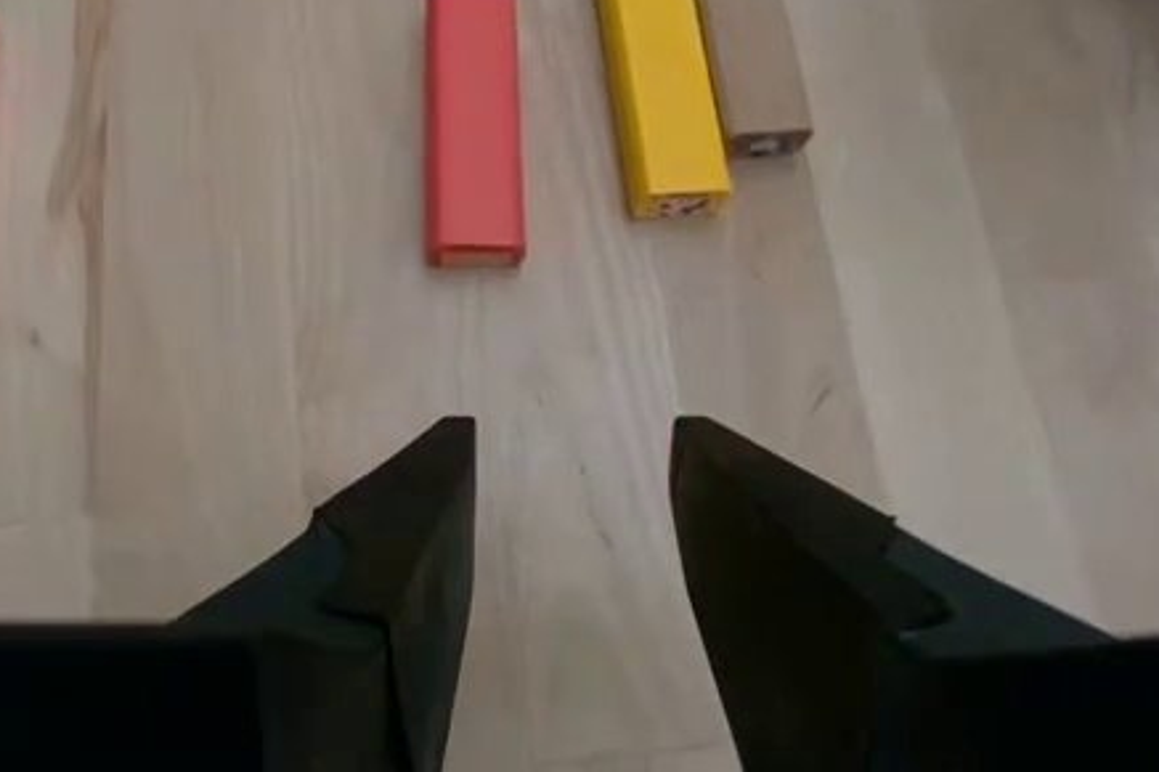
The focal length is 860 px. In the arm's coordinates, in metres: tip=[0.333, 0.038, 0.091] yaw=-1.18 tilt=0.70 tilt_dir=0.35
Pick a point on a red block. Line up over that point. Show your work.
Red block: at (473, 83)
Spot straight below the gripper: (532, 519)
Offset right in the picture ≈ -0.015 m
Offset up in the picture ≈ 0.106 m
Picture right, in the arm's axes = (cos(yaw), sin(yaw)) = (cos(-1.18), sin(-1.18)) = (0.381, -0.925)
Picture up, in the arm's axes = (-sin(yaw), cos(yaw)) = (0.925, 0.381)
Move = offset right × picture right + offset up × picture up = -0.015 × (0.381, -0.925) + 0.106 × (0.925, 0.381) = (0.092, 0.054) m
Goal = tip + move = (0.333, 0.038) + (0.092, 0.054) = (0.425, 0.092) m
Length of the move = √(0.092² + 0.054²) = 0.107 m
Lined up to begin with (within 0.02 m)? 0.107 ≥ 0.02, so no
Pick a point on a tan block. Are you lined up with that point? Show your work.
Tan block: at (741, 25)
Spot straight below the gripper: (532, 519)
Offset right in the picture ≈ 0.057 m
Offset up in the picture ≈ 0.128 m
Picture right, in the arm's axes = (cos(yaw), sin(yaw)) = (cos(-1.18), sin(-1.18)) = (0.381, -0.925)
Picture up, in the arm's axes = (-sin(yaw), cos(yaw)) = (0.925, 0.381)
Move = offset right × picture right + offset up × picture up = 0.057 × (0.381, -0.925) + 0.128 × (0.925, 0.381) = (0.140, -0.004) m
Goal = tip + move = (0.333, 0.038) + (0.140, -0.004) = (0.473, 0.034) m
Length of the move = √(0.140² + (-0.004)²) = 0.140 m
Lined up (within 0.02 m)? 0.140 ≥ 0.02, so no
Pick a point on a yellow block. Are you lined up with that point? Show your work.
Yellow block: at (661, 80)
Spot straight below the gripper: (532, 519)
Offset right in the picture ≈ 0.034 m
Offset up in the picture ≈ 0.109 m
Picture right, in the arm's axes = (cos(yaw), sin(yaw)) = (cos(-1.18), sin(-1.18)) = (0.381, -0.925)
Picture up, in the arm's axes = (-sin(yaw), cos(yaw)) = (0.925, 0.381)
Move = offset right × picture right + offset up × picture up = 0.034 × (0.381, -0.925) + 0.109 × (0.925, 0.381) = (0.114, 0.010) m
Goal = tip + move = (0.333, 0.038) + (0.114, 0.010) = (0.447, 0.048) m
Length of the move = √(0.114² + 0.010²) = 0.114 m
Lined up (within 0.02 m)? 0.114 ≥ 0.02, so no
